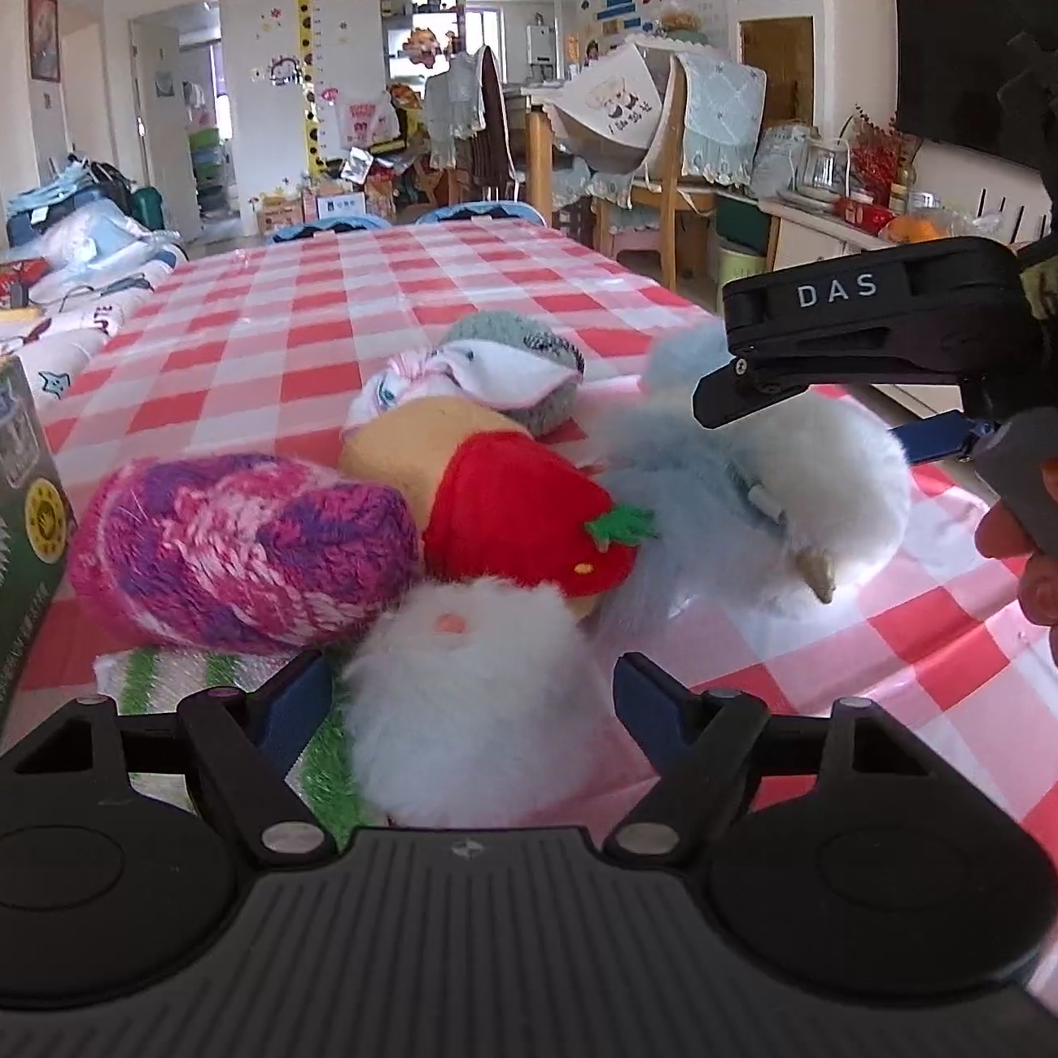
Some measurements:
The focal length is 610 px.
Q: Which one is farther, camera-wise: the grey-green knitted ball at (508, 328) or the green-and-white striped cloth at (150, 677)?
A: grey-green knitted ball
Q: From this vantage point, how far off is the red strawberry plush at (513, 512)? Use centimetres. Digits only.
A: 16.9
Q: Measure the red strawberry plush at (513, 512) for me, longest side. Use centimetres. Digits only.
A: 6.4
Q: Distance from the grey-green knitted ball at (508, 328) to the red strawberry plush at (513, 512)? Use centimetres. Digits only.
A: 17.1
